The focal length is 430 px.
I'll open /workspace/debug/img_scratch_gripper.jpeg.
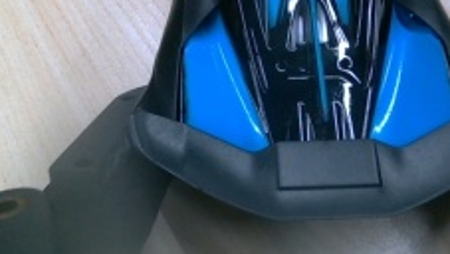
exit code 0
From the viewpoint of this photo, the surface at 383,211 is 2.4 inches away.
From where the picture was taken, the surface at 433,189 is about 2.5 inches away.
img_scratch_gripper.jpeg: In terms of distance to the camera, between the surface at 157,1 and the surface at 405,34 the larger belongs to the surface at 157,1.
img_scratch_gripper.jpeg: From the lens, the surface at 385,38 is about 3.0 inches away.
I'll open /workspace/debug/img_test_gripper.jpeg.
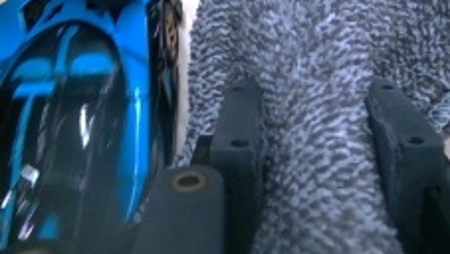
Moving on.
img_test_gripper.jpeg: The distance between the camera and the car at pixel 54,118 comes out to 4.9 inches.
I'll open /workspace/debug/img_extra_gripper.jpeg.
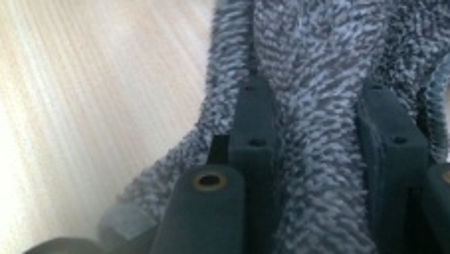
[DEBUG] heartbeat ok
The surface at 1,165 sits 6.2 inches from the camera.
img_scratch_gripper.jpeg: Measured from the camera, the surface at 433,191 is 2.5 inches away.
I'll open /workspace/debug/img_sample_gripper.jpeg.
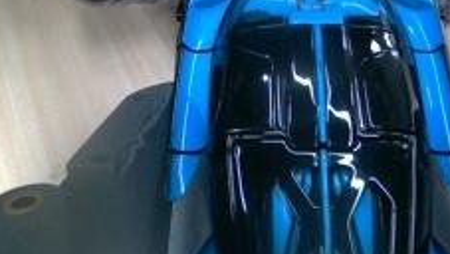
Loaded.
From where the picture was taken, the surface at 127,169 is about 2.7 inches away.
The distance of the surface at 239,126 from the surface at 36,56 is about 5.8 inches.
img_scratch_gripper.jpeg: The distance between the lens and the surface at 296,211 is 2.4 inches.
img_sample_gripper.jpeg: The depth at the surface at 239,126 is 3.1 inches.
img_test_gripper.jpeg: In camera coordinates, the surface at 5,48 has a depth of 5.9 inches.
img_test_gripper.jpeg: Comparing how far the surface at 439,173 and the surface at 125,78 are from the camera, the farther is the surface at 125,78.
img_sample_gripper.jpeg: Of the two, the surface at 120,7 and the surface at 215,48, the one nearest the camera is the surface at 215,48.
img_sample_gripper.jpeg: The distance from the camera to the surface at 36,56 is 7.7 inches.
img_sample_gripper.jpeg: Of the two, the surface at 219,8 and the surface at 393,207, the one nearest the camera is the surface at 393,207.
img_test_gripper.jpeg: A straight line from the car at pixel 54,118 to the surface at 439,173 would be 3.9 inches long.
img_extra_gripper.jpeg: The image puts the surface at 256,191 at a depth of 2.6 inches.
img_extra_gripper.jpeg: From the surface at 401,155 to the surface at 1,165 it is 5.5 inches.
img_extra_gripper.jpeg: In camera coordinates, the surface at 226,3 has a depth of 3.8 inches.
